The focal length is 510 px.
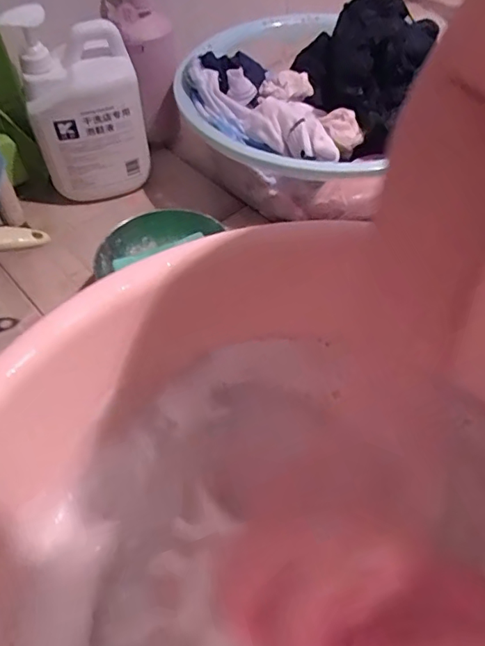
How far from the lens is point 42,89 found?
57.7cm

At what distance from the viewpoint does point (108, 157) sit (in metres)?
0.650

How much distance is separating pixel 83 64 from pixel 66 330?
399mm

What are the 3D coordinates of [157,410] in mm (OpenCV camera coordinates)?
(-70, 72, 424)

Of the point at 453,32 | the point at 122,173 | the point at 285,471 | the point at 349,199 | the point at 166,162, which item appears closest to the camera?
the point at 453,32

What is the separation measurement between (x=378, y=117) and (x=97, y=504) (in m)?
0.515

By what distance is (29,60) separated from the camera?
1.878 ft

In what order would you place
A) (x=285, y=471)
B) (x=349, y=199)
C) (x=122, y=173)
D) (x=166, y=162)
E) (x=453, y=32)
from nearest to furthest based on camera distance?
(x=453, y=32)
(x=285, y=471)
(x=349, y=199)
(x=122, y=173)
(x=166, y=162)

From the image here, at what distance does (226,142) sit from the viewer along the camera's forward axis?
1.851 ft

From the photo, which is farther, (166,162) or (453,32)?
(166,162)

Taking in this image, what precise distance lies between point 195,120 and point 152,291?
282 millimetres

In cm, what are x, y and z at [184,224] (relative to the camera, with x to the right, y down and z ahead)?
(-6.8, -11.6, 59.0)

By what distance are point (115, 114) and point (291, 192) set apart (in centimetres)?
23.7

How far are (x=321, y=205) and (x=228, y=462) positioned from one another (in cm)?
34.9

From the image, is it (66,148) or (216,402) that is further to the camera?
(66,148)

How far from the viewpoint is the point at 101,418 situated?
41.0 centimetres

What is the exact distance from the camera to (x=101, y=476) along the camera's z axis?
402 millimetres

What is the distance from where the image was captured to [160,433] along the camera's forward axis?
1.367ft

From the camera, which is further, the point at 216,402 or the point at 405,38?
the point at 405,38

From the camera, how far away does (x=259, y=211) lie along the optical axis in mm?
673

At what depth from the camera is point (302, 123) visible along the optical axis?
0.564m

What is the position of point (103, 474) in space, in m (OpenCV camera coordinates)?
(-0.109, 0.118, 0.403)

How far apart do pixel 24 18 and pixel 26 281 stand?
28.9 cm
